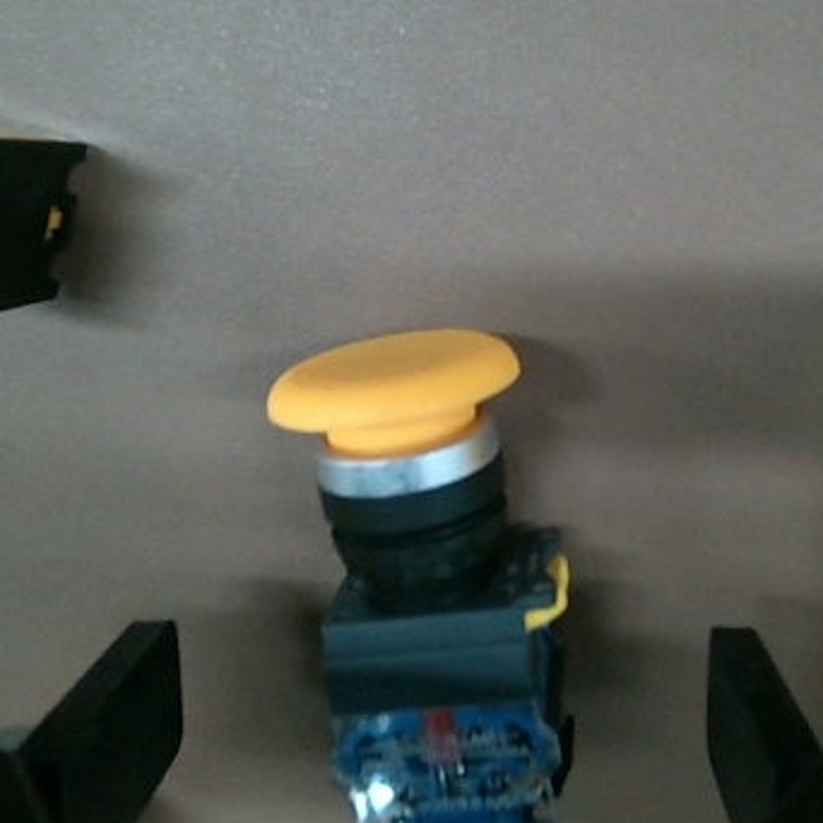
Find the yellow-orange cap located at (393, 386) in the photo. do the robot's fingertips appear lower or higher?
Lower
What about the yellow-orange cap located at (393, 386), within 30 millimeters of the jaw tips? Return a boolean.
False
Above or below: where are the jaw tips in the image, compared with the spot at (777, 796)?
Above
